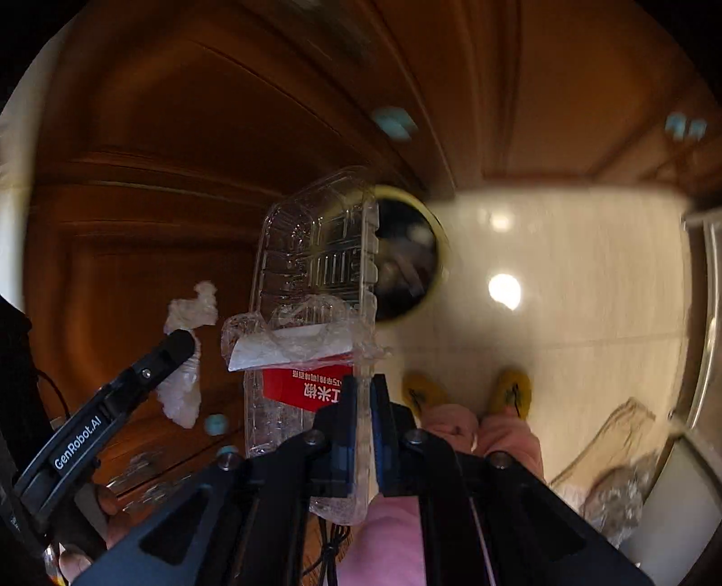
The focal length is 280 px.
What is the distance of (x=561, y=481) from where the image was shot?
1.846 ft

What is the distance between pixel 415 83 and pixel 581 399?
77.9 cm

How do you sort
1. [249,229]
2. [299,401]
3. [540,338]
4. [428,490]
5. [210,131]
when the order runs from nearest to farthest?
1. [428,490]
2. [299,401]
3. [210,131]
4. [249,229]
5. [540,338]

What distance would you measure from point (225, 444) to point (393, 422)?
1.368ft

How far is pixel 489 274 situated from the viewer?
0.600 metres

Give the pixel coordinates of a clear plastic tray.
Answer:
(316,252)

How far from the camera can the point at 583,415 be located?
0.534 meters

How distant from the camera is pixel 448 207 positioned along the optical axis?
24.01 inches

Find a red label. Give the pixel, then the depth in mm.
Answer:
(302, 390), 142 mm

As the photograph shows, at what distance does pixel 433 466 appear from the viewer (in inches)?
2.62

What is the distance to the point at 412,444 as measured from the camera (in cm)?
7.7

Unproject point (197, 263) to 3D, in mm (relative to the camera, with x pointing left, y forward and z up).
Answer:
(262, 380, 73)

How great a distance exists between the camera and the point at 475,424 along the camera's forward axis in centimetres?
59.8

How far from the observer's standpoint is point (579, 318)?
1.710 ft

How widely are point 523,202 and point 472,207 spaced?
0.423 feet

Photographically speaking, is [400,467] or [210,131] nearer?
[400,467]

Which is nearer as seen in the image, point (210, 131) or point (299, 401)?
point (299, 401)

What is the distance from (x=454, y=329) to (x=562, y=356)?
11.84 inches

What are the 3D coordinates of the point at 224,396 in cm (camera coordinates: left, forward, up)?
(22.9, 40.5, -14.6)
